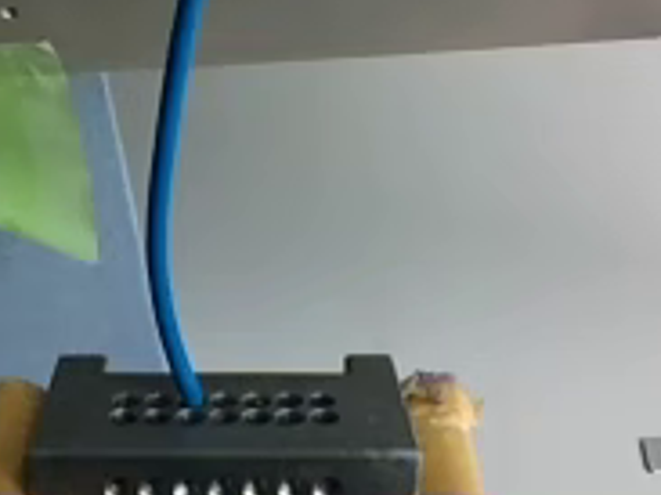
**Estimate the distance between the camera and the surface at x=406, y=34.**
18.5 inches

**Which one's further back, the surface at x=243, y=149 or the surface at x=659, y=330?**
the surface at x=659, y=330

**Is the camera closer to the surface at x=633, y=81 than to the surface at x=507, y=287? (Y/N)**
Y

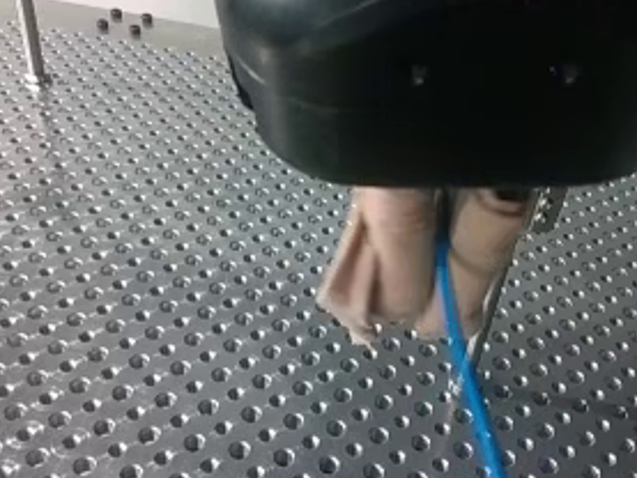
**Estimate the distance between the camera and the surface at x=111, y=309.**
14.9 inches

**Which one's further back, the thin metal post near x=31, y=33 or the surface at x=415, y=474?**
the thin metal post near x=31, y=33

**Is the camera closer to the surface at x=134, y=70 than to the surface at x=513, y=334? (Y/N)**
N

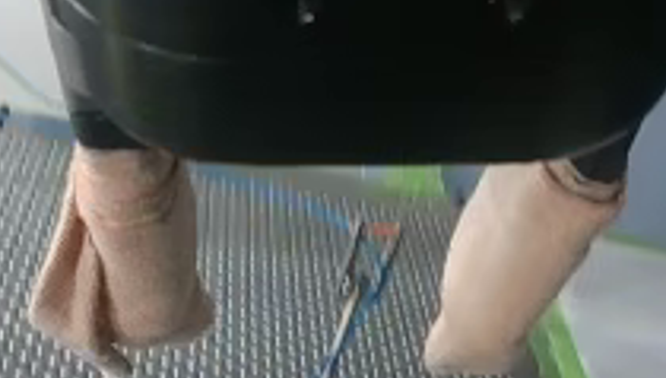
**Estimate the distance between the camera and the clip-topped post near x=363, y=271.**
35.3 inches

**Which one's further back, the surface at x=14, y=249 or the surface at x=255, y=223?**
the surface at x=255, y=223

**Is the camera closer to the surface at x=296, y=290 than to the surface at x=432, y=182? (Y/N)**
Y

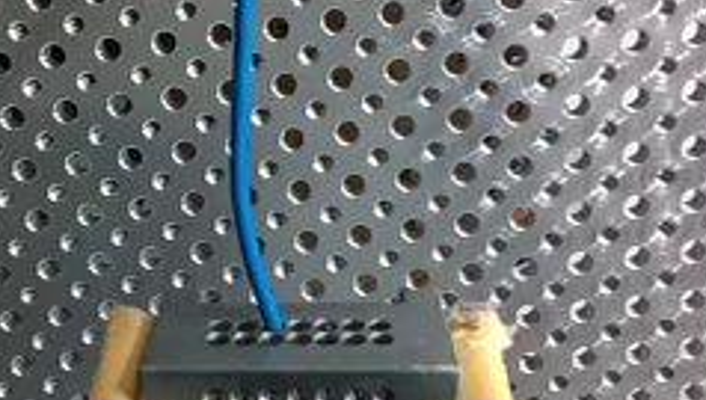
**Estimate the distance between the camera and the surface at x=526, y=214.**
13.3 inches

**Is the camera closer to the surface at x=541, y=395 than to the surface at x=34, y=10? (Y/N)**
N

